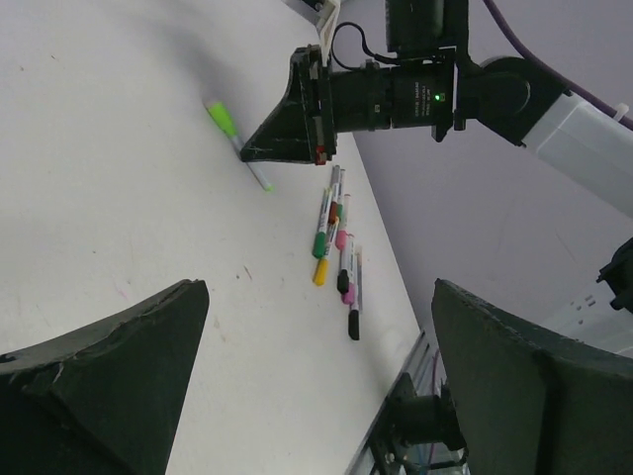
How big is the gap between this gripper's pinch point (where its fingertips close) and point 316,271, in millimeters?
334

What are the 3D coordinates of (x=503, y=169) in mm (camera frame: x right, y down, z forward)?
(356, -136, 733)

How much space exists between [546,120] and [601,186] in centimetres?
8.0

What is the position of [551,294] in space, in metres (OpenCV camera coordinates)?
(0.442, 0.100, 0.725)

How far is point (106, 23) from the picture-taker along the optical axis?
30.3 cm

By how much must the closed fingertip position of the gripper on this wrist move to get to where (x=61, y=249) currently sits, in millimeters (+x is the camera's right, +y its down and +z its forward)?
(-147, -13, 72)

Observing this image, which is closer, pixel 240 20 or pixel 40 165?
pixel 40 165

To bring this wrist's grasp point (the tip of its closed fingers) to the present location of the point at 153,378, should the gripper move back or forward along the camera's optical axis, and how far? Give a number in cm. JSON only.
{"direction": "back", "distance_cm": 4.5}

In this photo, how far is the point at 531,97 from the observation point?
1.035 feet

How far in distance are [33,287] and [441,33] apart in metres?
0.341

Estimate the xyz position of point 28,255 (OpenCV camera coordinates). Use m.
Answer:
(-0.154, 0.008, 0.205)

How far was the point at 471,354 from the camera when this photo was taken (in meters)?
0.109

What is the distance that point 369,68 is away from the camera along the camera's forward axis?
0.338m

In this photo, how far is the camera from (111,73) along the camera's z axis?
0.293m

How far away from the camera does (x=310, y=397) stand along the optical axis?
1.280 ft

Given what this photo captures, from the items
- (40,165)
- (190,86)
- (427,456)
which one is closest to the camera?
(40,165)

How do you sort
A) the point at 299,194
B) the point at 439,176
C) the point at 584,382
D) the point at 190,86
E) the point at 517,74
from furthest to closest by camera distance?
1. the point at 439,176
2. the point at 299,194
3. the point at 190,86
4. the point at 517,74
5. the point at 584,382

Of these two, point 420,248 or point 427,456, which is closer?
point 427,456

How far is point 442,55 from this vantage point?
1.087ft

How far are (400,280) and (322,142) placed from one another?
1.558 ft

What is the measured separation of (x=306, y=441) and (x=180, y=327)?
0.956 feet

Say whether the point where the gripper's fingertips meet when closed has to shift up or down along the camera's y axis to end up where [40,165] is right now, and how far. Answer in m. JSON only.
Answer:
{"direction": "up", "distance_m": 0.062}

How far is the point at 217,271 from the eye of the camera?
0.328m

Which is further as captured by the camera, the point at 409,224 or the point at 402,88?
the point at 409,224

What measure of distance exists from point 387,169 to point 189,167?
560mm

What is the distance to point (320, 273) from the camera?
480mm

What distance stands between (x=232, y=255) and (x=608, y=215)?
66.9cm
